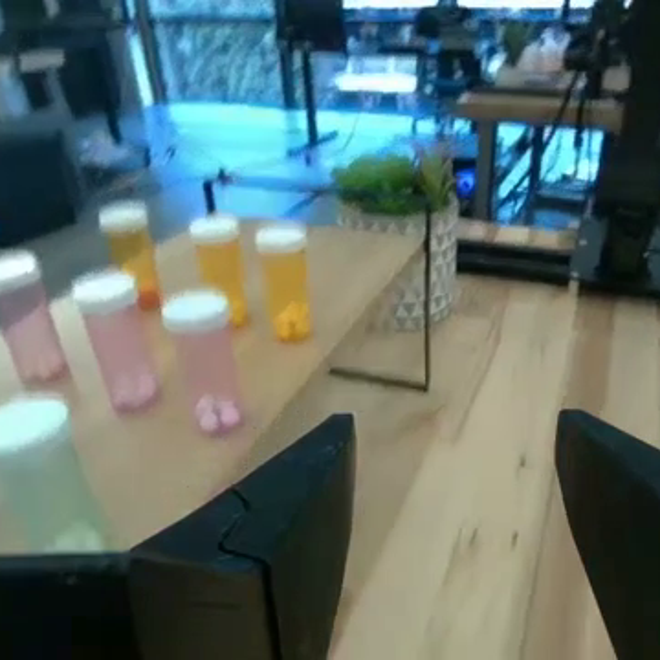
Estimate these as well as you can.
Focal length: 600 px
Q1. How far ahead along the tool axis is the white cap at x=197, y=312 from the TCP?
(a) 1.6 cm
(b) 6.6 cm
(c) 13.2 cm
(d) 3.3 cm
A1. c

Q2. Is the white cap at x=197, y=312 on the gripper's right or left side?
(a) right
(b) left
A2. b

